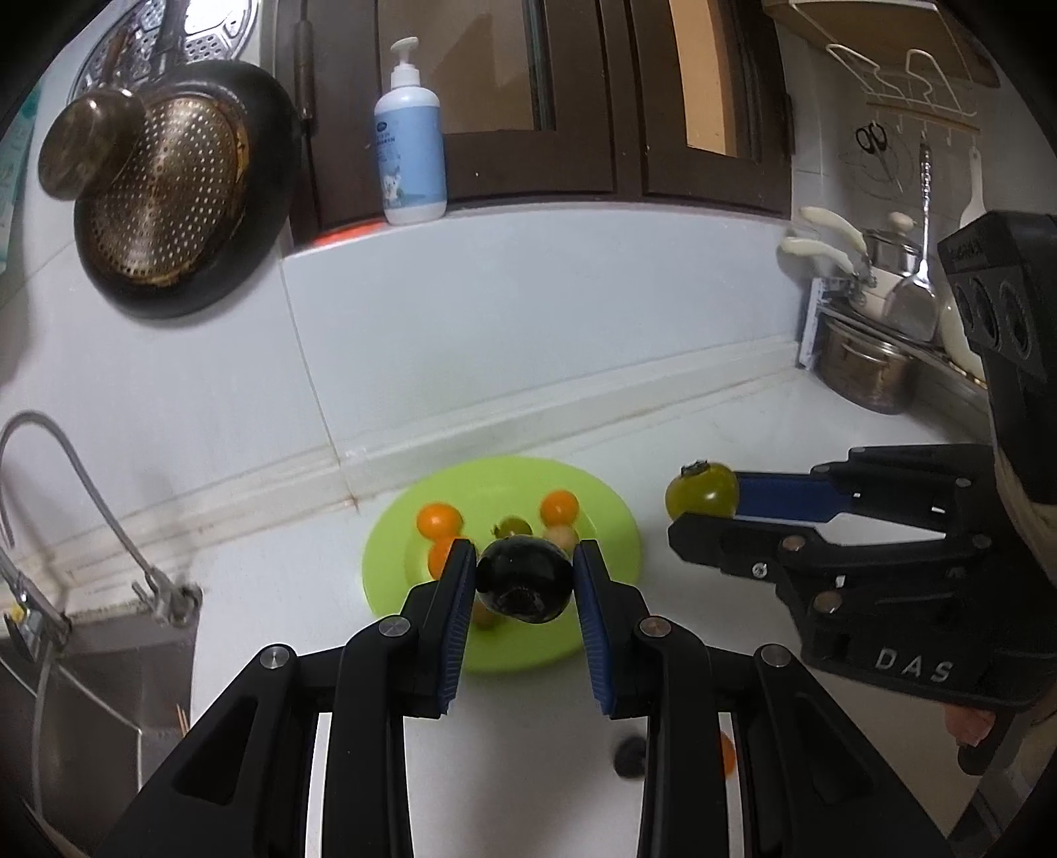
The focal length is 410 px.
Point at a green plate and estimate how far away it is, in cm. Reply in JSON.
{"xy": [486, 490], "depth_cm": 37.1}
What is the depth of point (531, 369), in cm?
41.1
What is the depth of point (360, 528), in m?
0.356
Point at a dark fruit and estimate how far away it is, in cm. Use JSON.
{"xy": [522, 573], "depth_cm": 11.2}
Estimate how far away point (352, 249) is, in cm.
28.3
